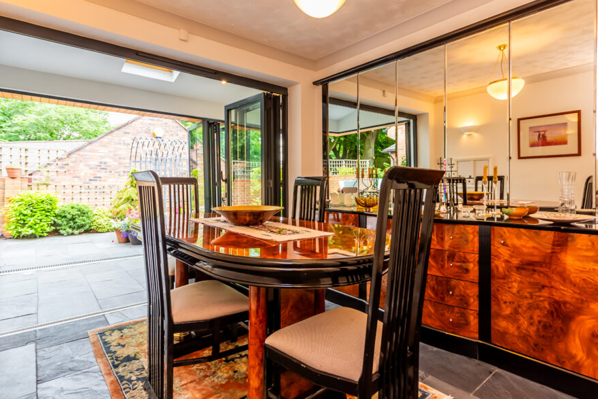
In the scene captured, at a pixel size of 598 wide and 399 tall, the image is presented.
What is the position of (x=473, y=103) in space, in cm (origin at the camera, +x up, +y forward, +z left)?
(73, 239, -133)

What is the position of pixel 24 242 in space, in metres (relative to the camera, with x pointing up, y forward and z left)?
(-0.78, 5.57, 5.00)

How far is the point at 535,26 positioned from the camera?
6.79 feet

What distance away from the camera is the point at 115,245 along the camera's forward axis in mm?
5415

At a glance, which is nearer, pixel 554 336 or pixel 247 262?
pixel 247 262

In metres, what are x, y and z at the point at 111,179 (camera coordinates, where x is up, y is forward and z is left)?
(0.50, 7.44, 4.54)

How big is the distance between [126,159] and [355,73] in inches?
262

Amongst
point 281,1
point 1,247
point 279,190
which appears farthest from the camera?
point 1,247

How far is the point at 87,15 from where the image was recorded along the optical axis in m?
2.28

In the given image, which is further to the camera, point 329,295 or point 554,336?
point 329,295

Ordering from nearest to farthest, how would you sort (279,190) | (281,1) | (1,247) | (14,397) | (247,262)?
(247,262) → (14,397) → (281,1) → (279,190) → (1,247)

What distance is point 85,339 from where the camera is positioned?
82.4 inches

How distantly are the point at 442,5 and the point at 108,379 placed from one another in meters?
3.51

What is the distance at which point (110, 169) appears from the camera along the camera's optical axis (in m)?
7.45

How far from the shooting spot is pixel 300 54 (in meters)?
3.59

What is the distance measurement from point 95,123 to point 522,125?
11.5 metres

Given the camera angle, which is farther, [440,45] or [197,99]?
[197,99]

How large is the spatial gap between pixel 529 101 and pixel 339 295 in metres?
2.04

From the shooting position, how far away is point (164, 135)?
8203mm

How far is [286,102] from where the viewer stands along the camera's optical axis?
383cm

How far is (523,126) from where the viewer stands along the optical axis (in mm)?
2128

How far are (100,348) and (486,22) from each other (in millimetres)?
3426

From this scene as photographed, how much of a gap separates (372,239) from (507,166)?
4.59ft
